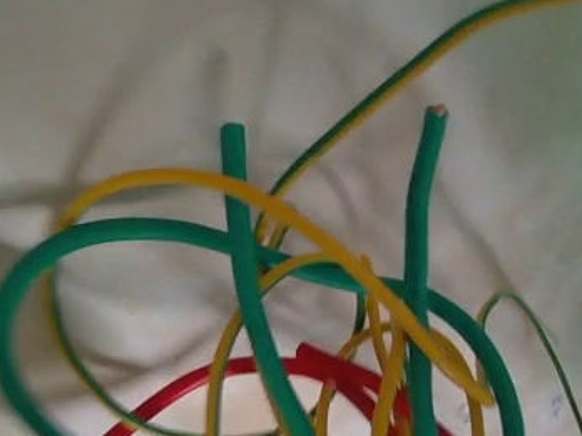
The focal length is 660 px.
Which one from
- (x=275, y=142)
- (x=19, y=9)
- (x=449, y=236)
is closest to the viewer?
(x=19, y=9)

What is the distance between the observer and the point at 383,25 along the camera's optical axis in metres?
0.094

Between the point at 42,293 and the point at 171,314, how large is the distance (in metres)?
0.021

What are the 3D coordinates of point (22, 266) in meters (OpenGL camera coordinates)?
(-0.034, -0.006, -0.088)

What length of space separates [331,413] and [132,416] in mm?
51

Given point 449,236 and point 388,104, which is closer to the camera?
point 388,104

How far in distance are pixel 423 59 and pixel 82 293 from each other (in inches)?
2.41

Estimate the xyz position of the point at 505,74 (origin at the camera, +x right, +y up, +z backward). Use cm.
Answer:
(3.7, 2.5, -11.1)

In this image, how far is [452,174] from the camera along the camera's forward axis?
0.119 metres

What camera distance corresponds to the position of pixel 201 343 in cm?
11.4

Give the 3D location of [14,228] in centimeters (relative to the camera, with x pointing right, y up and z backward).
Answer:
(-3.5, -0.1, -8.6)

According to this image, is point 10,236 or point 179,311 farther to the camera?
point 179,311

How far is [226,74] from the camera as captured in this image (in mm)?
87

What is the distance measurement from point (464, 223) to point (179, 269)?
0.059m

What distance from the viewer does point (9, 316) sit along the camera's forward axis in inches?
3.54

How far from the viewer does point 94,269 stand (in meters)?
0.095

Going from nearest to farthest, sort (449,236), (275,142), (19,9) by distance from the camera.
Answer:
(19,9) < (275,142) < (449,236)

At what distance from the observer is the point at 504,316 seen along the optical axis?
160 millimetres

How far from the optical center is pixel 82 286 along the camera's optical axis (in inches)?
3.77

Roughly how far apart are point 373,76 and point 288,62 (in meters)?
0.015

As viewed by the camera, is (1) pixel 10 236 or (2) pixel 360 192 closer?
(1) pixel 10 236

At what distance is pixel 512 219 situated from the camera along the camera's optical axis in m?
0.137
